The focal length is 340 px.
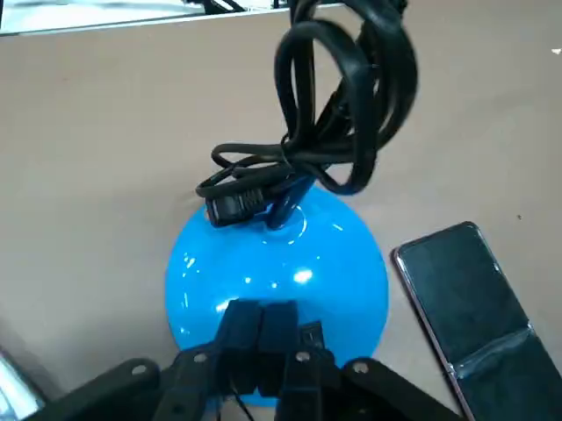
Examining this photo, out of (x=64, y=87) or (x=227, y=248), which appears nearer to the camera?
(x=227, y=248)

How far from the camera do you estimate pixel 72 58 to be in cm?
24.2

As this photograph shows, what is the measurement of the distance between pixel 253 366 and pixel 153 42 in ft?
0.835

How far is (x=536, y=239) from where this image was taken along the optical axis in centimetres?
26.5

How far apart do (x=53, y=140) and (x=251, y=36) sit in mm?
171

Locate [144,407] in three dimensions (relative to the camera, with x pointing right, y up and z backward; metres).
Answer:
(-0.036, -0.051, -0.088)

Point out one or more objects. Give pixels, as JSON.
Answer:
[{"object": "cable coil", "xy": [342, 115]}]

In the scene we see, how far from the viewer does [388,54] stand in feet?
0.221

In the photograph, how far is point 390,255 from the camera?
237 mm

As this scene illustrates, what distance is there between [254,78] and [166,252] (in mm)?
151

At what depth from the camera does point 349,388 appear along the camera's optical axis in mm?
88

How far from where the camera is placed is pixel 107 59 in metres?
0.247

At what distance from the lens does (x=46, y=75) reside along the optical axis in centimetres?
23.3

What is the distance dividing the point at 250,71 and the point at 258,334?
220 mm

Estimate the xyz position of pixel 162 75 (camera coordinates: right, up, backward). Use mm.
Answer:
(-90, 103, -251)

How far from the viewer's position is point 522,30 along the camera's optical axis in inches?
13.89

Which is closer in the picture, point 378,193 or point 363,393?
point 363,393

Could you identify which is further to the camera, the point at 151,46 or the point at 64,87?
the point at 151,46
